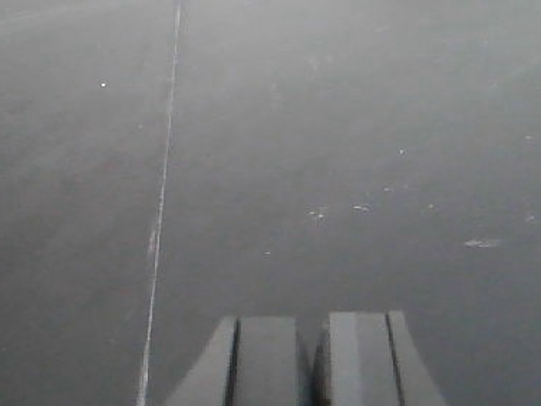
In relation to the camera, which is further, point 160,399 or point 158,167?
point 158,167

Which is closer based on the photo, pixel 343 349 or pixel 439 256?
pixel 343 349

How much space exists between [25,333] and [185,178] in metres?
0.117

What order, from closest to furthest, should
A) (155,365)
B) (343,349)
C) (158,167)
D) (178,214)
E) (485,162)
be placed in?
(343,349) → (155,365) → (485,162) → (178,214) → (158,167)

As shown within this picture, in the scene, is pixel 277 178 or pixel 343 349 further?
pixel 277 178

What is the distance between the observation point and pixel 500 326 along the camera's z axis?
0.884 ft

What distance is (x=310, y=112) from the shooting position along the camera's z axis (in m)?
0.421

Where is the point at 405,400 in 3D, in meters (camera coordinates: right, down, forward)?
(0.017, 0.026, 0.091)

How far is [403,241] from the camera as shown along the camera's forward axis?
0.318m

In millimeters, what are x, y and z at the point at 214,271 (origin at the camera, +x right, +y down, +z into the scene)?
(-26, 32, 330)

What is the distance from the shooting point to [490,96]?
39.1cm

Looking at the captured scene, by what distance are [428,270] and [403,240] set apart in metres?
0.022

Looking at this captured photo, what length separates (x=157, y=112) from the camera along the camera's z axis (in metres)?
0.461

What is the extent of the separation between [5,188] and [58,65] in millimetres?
160

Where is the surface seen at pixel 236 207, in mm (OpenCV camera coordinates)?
(-17, 2, 364)

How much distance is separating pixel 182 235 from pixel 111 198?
0.202 feet

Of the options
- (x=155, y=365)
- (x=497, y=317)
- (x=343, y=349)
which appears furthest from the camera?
(x=155, y=365)

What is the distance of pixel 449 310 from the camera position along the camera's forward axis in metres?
0.281

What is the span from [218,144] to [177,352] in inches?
6.00

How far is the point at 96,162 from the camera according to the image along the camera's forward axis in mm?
428

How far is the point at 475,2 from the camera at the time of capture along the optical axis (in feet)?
1.592

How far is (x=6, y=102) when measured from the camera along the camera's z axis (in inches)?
20.47

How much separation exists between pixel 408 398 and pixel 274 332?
24mm
